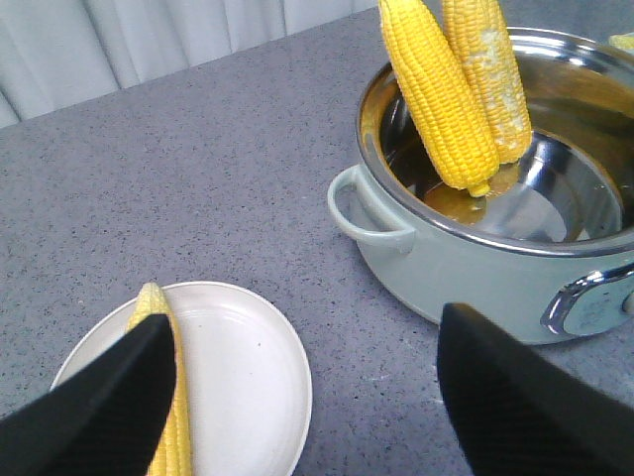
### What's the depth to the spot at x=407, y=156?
Somewhere near 43.8 cm.

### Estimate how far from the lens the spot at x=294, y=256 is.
The depth is 46.2 cm.

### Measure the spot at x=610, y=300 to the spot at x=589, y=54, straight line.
About 21.2 cm apart.

